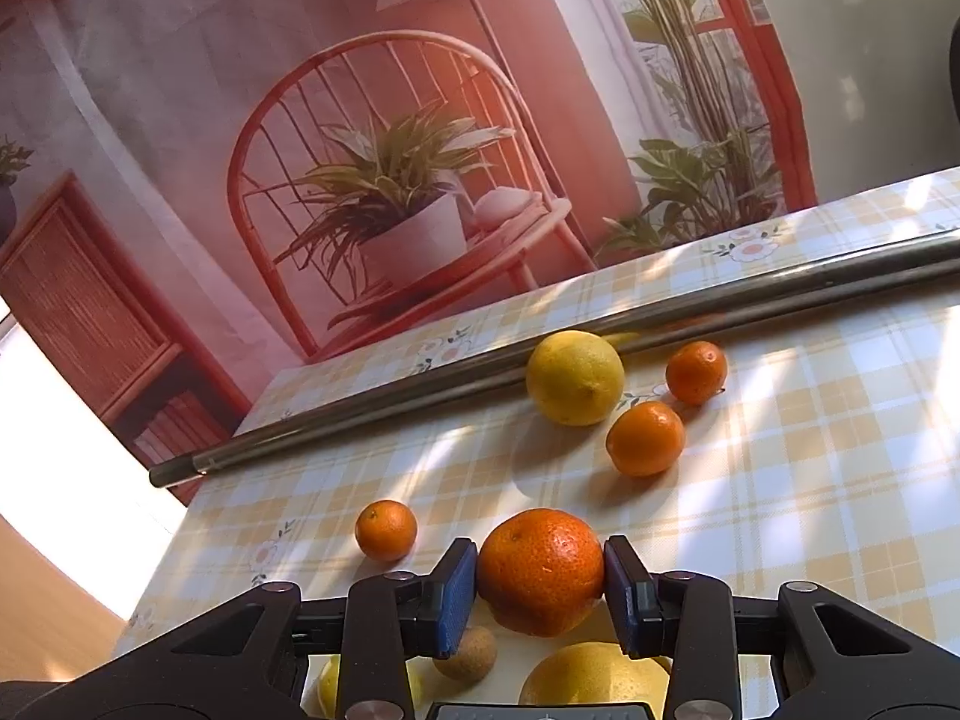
the lemon at x=575, y=371 width estimate ... 56 mm.
the metal pole at x=858, y=273 camera distance ... 288 mm.
point-to-point distance the lemon at x=575, y=371–the metal pole at x=858, y=273 ... 183 mm.
